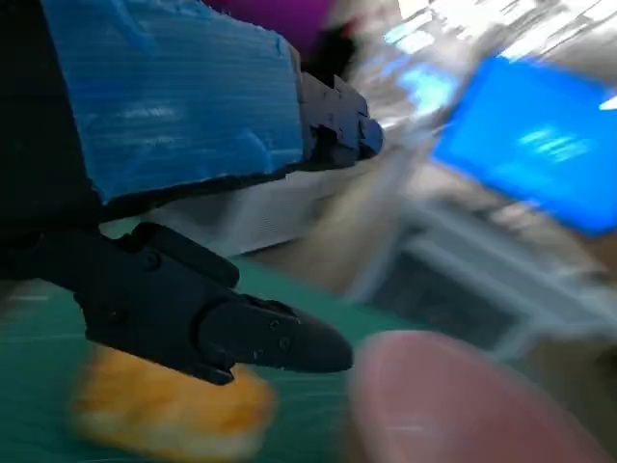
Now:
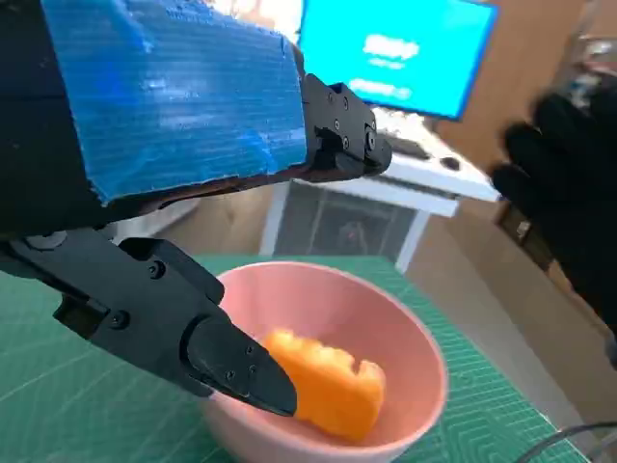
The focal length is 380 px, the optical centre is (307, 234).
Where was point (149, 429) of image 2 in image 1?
out of view
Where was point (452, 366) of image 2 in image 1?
out of view
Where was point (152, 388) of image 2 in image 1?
[285, 425]
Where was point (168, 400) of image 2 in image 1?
[299, 447]
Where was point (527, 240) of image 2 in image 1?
out of view
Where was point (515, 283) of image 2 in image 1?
out of view
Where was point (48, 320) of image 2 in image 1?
hidden
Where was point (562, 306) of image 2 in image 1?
out of view
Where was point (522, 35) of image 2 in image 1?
out of view
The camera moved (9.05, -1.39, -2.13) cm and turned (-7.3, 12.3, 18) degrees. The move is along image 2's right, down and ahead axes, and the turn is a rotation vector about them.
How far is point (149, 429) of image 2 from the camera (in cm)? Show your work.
In image 1: out of view, so can't triangulate
Depth ≈ 28.0 cm
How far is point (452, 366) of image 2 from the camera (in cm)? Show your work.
In image 1: out of view, so can't triangulate
Depth ≈ 43.2 cm
